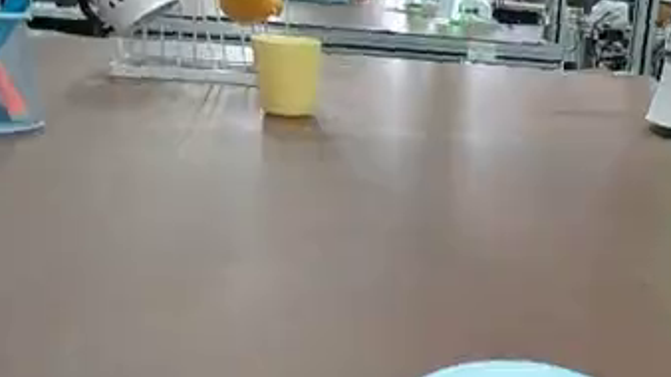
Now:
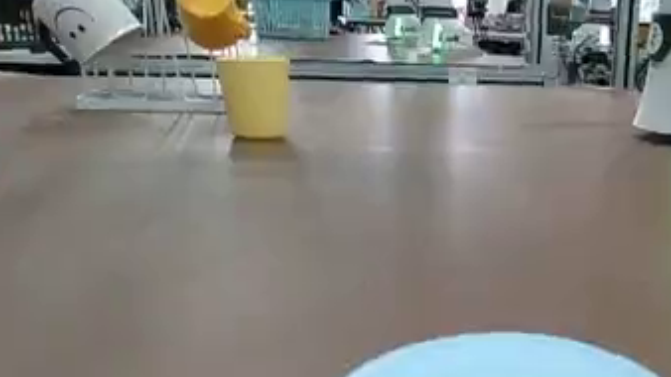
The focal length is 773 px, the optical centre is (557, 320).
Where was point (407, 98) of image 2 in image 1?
[428, 76]
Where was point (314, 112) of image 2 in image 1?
[339, 87]
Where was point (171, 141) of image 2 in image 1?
[204, 115]
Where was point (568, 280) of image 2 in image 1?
[579, 279]
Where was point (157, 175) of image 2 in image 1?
[198, 152]
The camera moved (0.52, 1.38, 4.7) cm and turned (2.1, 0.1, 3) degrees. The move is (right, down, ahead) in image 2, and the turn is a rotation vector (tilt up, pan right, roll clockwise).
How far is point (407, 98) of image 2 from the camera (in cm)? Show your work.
Same point in image 1: (428, 76)
Lens distortion: small
Corrected for the turn = (428, 76) rotated by (-2.1, -0.1, -3) degrees = (416, 114)
Shift in y = 114 - 98 = 16 px
Pixels from centre = 114 - 320 = -206 px
Depth = (focal length * move down - pixels from centre * move ahead) / shift = (773 * 1.38 - (-206) * 4.7) / 16 = (1066.74 - (-968.2)) / 16 = 2034.94 / 16 = 127.2 cm
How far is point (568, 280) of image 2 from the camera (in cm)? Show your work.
Same point in image 1: (579, 279)
Lens distortion: small
Corrected for the turn = (579, 279) rotated by (-2.1, -0.1, -3) degrees = (576, 306)
Shift in y = 306 - 280 = 26 px
Pixels from centre = 306 - 320 = -14 px
Depth = (focal length * move down - pixels from centre * move ahead) / shift = (773 * 1.38 - (-14) * 4.7) / 26 = (1066.74 - (-65.8)) / 26 = 1132.54 / 26 = 43.6 cm
